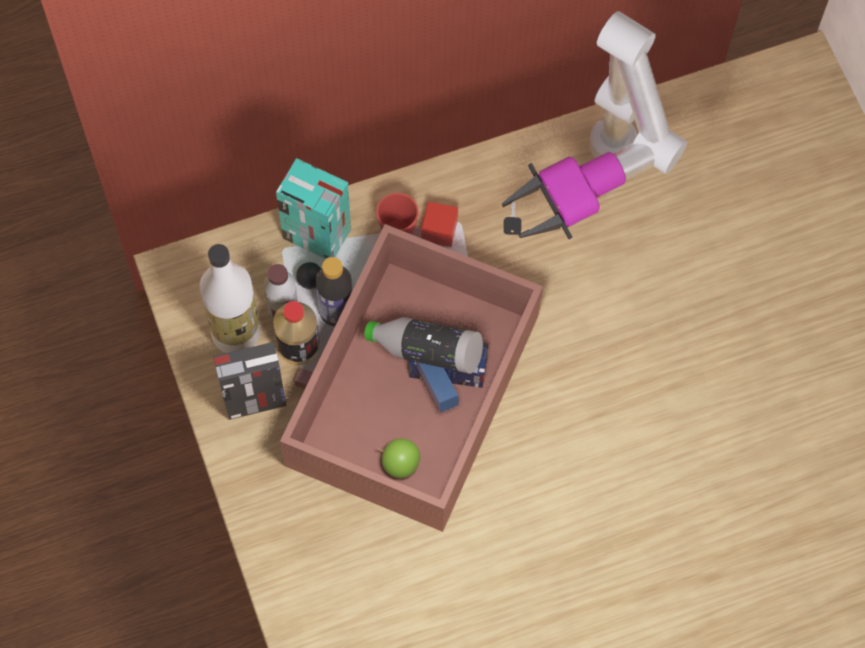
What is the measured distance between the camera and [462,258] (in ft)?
9.95

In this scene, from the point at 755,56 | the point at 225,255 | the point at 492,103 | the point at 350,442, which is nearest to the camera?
the point at 225,255

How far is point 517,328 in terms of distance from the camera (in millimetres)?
2989

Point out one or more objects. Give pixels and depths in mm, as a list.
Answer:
- bottle [279, 288]: 3013 mm
- block [439, 386]: 2970 mm

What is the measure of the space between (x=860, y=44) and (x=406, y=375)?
35.33 inches

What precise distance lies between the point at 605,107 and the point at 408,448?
0.61 metres

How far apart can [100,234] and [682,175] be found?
1288 mm

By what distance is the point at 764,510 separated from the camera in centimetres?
301.2

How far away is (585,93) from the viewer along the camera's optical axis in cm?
382.5

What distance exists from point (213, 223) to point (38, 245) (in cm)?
41.2

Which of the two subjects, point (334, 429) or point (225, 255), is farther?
point (334, 429)

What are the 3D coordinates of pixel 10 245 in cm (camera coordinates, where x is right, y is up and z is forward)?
(-83.1, 15.6, 394.3)

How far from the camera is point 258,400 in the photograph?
9.883 feet

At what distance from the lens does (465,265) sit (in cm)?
303.8

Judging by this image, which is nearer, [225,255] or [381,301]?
[225,255]

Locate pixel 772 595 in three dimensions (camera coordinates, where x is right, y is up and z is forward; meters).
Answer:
(0.503, -0.402, 2.963)

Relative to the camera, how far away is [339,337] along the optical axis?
9.819 feet

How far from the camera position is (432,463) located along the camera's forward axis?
9.946 ft
